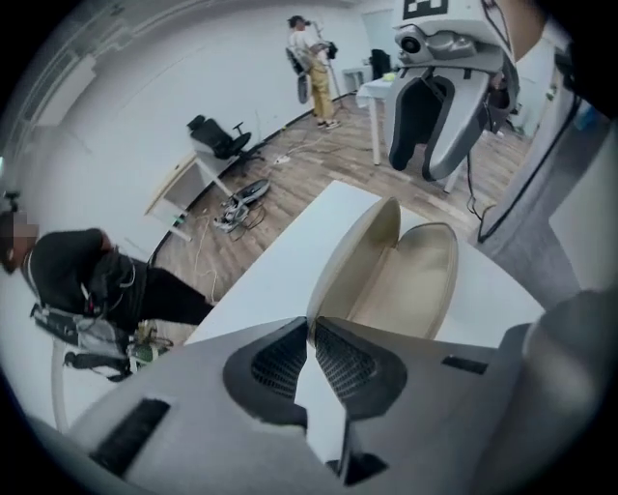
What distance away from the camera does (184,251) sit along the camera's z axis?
1.683 metres

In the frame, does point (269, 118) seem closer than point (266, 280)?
No

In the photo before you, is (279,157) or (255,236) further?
(279,157)

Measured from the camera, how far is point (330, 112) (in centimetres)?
177.2

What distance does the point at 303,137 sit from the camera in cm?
203.7

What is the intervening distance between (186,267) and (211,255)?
0.500 metres

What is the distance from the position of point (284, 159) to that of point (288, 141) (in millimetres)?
561

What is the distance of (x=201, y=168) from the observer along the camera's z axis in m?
2.025

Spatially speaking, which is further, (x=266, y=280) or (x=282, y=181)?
(x=282, y=181)

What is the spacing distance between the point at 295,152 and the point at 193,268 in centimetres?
202.0

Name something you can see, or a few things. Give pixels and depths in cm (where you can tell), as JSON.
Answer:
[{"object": "glasses case", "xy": [412, 275]}, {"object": "white tabletop", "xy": [274, 281], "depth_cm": 19.7}, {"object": "lid", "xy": [357, 256]}]

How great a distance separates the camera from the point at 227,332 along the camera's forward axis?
0.594ft

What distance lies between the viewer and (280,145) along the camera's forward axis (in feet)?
7.047

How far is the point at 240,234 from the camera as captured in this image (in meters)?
1.410

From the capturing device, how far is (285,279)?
0.194 m

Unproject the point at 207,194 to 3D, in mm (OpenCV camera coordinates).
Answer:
(-1780, -897, 2218)

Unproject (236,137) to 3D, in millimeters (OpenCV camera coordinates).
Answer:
(-1252, -1883, 2066)

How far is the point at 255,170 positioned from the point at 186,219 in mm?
1479
